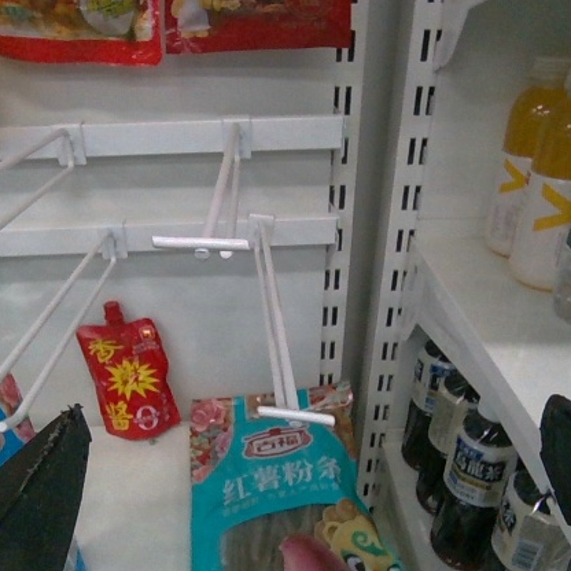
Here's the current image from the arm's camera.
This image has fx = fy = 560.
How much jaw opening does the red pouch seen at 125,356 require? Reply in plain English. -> The breadth of the red pouch seen at 125,356 is about 3.5 in.
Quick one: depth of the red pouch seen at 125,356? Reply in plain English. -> The red pouch seen at 125,356 appears at a camera distance of 25.0 in.
